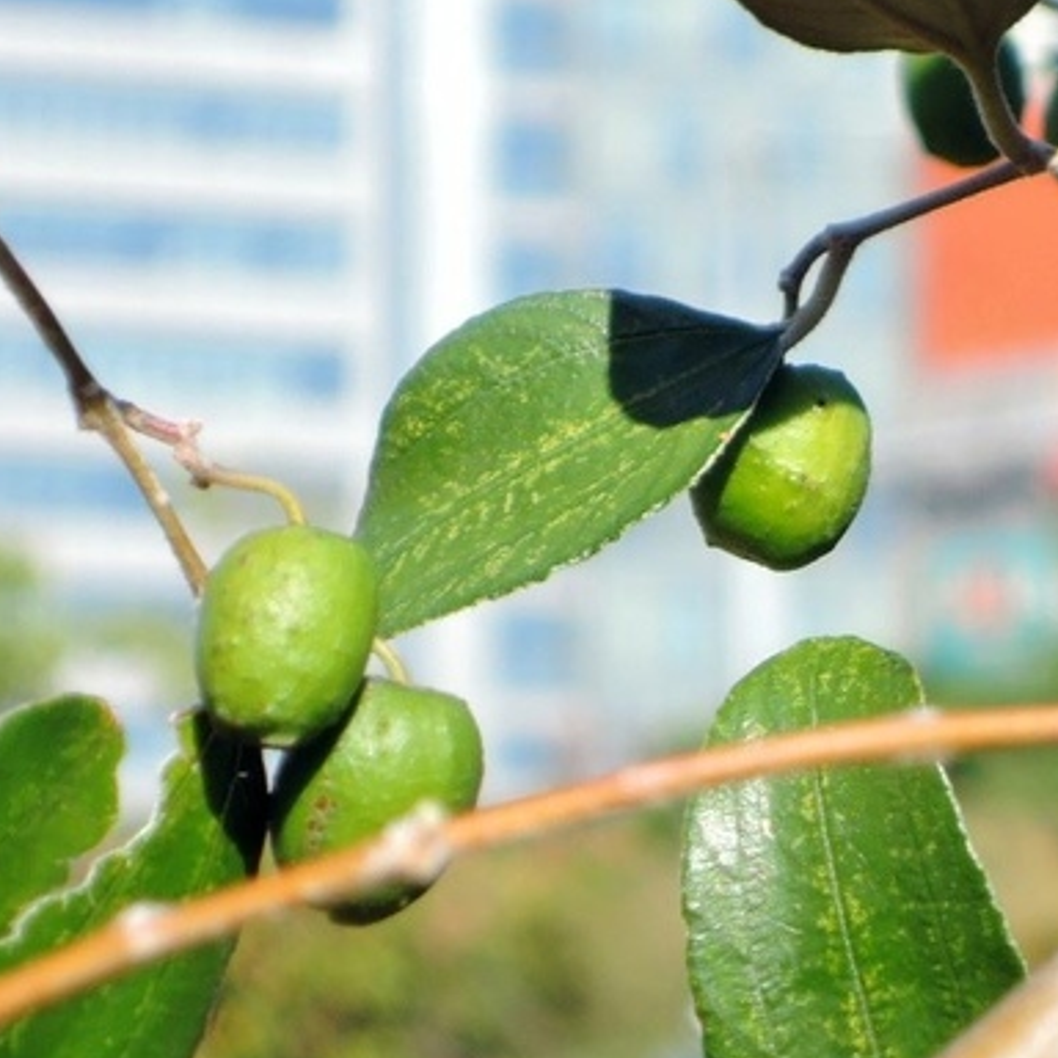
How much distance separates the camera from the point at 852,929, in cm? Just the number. 38.3
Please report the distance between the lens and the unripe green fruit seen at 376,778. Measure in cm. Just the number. 37.7
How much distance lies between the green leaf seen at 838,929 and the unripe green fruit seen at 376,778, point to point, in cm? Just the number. 3.8
